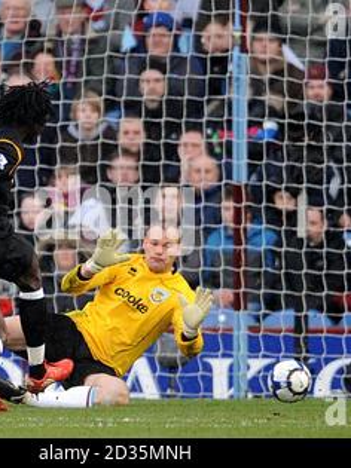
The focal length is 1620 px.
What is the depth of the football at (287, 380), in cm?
1038.3
